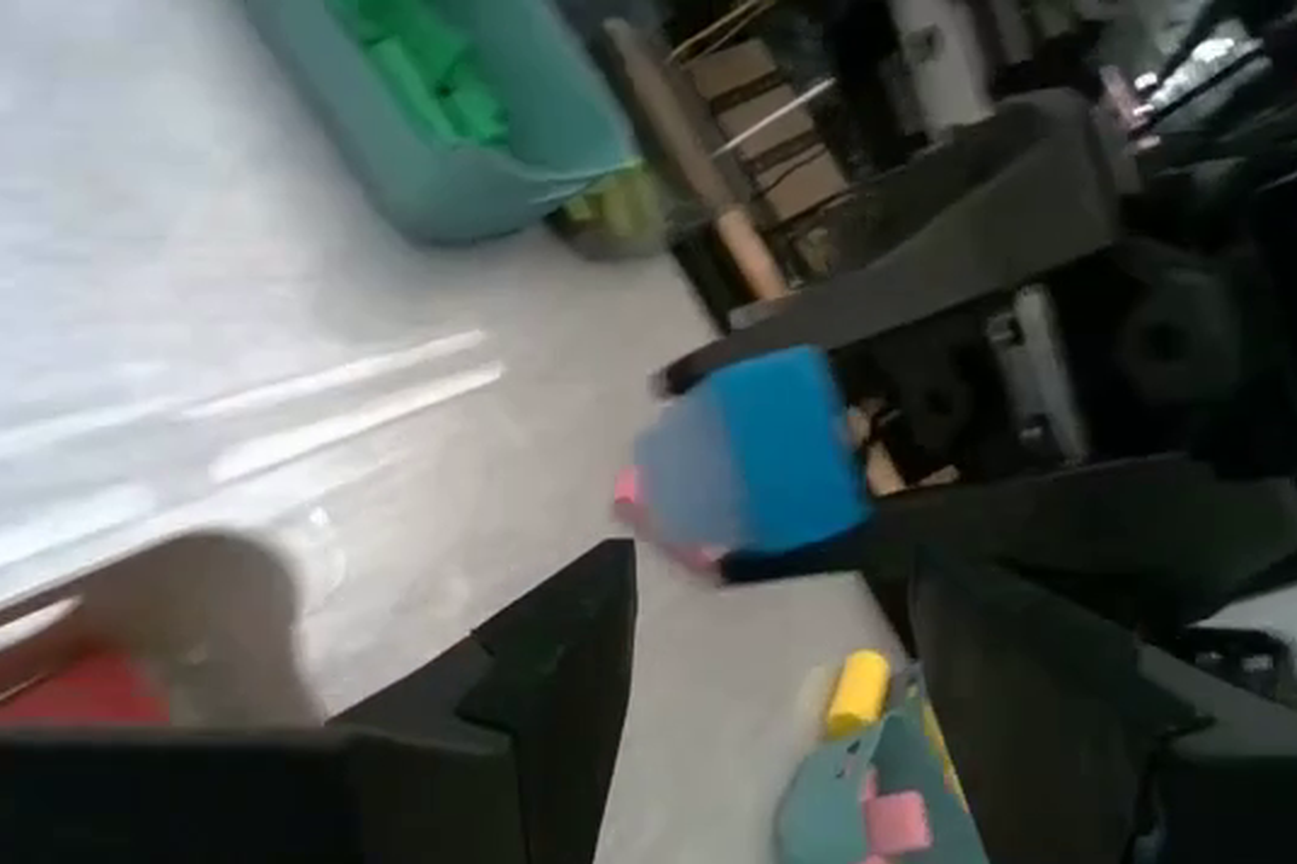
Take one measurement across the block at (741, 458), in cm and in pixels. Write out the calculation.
Real span ≈ 3.0 cm
Edge pixels: (714, 368), (771, 556)
Apparent span = sqrt((771 - 714)^2 + (556 - 368)^2) = 196 px
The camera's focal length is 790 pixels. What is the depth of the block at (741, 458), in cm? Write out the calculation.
Depth = focal length * real span / apparent span = 790 * 3.0 / 196 = 12.1 cm
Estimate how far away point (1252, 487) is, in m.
0.136
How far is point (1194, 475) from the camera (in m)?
0.136
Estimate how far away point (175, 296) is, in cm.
30.8
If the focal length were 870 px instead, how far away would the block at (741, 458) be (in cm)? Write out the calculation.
Depth = focal length * real span / apparent span = 870 * 3.0 / 196 = 13.3 cm
